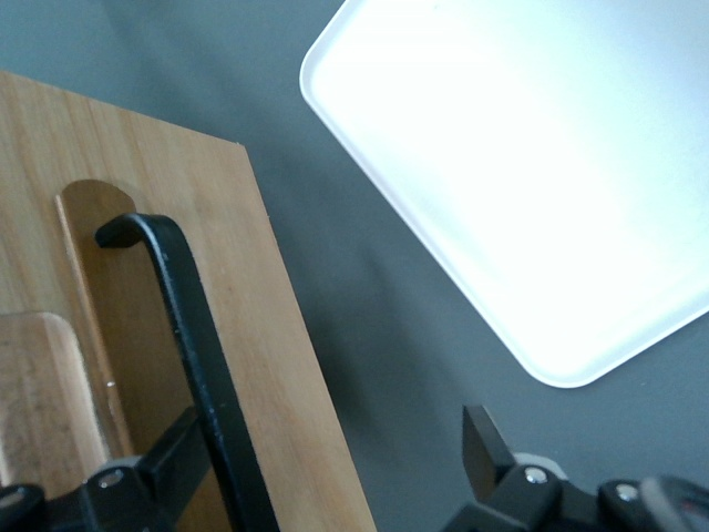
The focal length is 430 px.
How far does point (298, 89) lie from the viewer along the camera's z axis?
433mm

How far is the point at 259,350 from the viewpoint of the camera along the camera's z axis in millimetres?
219

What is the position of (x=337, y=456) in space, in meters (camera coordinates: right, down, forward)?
(-0.012, 0.102, 0.229)

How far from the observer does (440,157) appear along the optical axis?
0.371 metres

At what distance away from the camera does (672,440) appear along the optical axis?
1.013 ft

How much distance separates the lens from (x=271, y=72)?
446 millimetres

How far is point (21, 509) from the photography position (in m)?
0.089

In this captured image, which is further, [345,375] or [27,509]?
[345,375]

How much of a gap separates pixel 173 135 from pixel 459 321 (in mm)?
265

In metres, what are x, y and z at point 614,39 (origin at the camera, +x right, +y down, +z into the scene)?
(0.186, -0.166, 0.309)

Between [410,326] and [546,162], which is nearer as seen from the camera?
[546,162]

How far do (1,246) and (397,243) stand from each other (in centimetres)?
29.7

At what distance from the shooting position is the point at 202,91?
0.491 metres

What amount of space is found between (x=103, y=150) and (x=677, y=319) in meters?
0.373

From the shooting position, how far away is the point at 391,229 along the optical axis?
15.67 inches

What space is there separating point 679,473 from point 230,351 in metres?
0.332

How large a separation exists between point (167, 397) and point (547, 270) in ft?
0.943

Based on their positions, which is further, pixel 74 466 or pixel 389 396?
pixel 389 396

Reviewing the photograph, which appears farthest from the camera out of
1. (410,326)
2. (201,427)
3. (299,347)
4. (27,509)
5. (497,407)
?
(410,326)

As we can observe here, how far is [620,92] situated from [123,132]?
0.330 metres

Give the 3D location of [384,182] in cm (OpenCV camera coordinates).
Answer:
(2.3, -7.8, 39.6)

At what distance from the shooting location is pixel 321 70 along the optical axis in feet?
1.372

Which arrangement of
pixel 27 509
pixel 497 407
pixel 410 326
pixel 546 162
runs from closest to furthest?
pixel 27 509 → pixel 546 162 → pixel 497 407 → pixel 410 326
